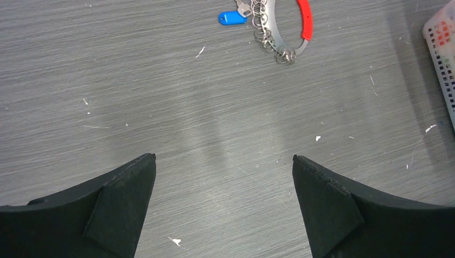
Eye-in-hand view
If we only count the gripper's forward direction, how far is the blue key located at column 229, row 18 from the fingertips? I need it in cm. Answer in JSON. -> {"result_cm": 29.8}
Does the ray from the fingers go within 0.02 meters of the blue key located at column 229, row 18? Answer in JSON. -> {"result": false}
